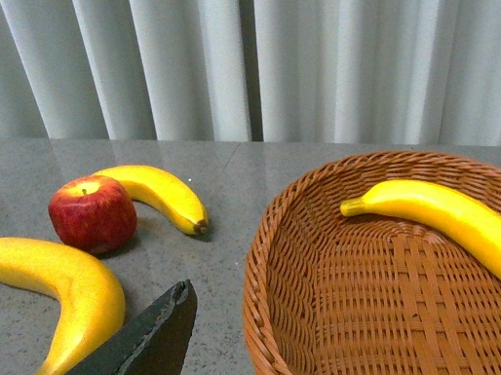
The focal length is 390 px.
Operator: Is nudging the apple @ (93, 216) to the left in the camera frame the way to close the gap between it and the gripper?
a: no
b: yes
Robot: a
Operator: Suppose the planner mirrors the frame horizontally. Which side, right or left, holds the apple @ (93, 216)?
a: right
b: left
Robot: a
